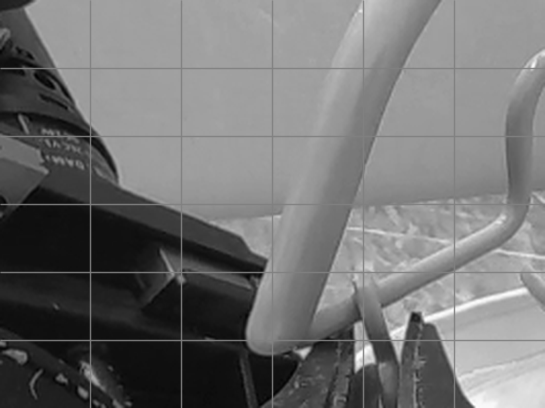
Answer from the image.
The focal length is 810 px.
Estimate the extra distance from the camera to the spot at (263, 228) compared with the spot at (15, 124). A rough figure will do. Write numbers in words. Fifty-two centimetres.
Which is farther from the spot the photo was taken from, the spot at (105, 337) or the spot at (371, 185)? The spot at (371, 185).
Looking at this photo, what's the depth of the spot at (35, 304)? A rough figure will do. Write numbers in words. Fourteen centimetres.
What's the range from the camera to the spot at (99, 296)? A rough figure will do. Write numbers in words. Fifteen centimetres.
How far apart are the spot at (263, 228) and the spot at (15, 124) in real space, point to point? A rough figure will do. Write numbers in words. Fifty-three centimetres.
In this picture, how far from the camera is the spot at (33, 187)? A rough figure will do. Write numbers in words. Fourteen centimetres.
